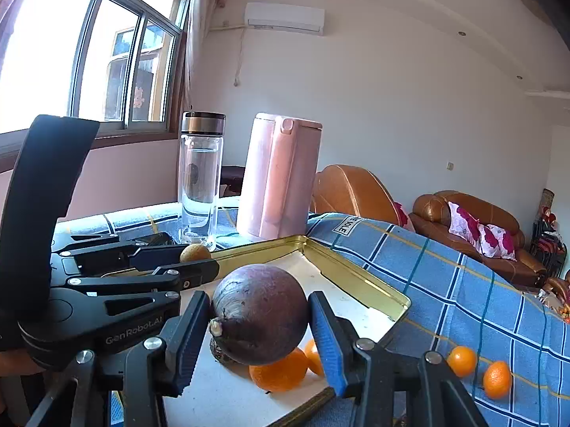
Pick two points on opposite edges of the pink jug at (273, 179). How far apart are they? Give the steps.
Actual span ≈ 12.1 cm
Endpoints: (244, 174), (312, 186)
Apparent span = √((312 - 244)² + (186 - 174)²) = 69 px
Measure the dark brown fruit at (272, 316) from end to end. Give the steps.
Actual span ≈ 4.4 cm
Endpoints: (212, 308), (308, 322)
Apparent span = √((308 - 212)² + (322 - 308)²) = 97 px
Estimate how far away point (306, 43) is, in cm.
184.4
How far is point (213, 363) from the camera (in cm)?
18.7
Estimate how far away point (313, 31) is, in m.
1.729
